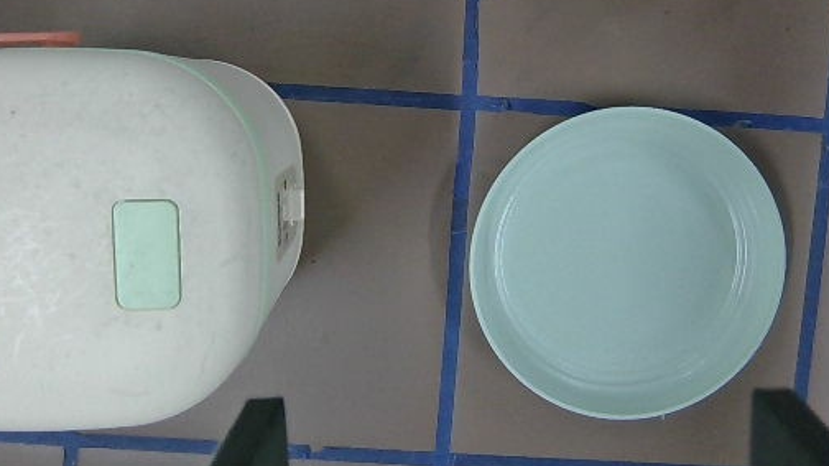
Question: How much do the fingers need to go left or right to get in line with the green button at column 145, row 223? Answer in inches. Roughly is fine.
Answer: Roughly 5 in left for the green button at column 145, row 223.

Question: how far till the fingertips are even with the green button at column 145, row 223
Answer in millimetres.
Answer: Around 150 mm forward.

